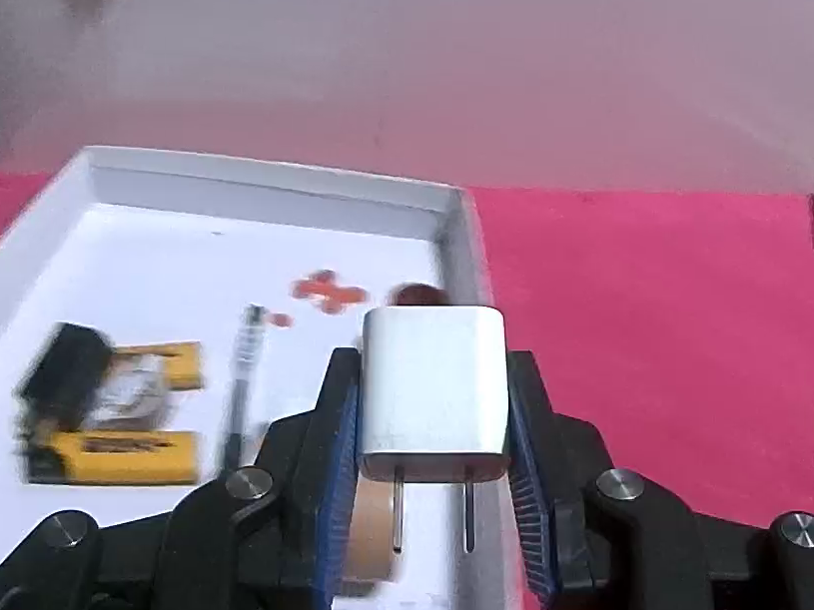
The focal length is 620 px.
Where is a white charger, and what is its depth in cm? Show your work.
Position in the image: (433, 406)
Edges: (361, 428), (506, 428)
Apparent size = 506 − 361 = 145 px
Physical size ≈ 2.4 cm
Distance from the camera = focal length × physical size / apparent size = 620 × 2.4 / 145 = 10.3 cm
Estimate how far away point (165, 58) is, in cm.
36.8
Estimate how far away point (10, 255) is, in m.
0.27
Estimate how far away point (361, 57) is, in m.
0.40
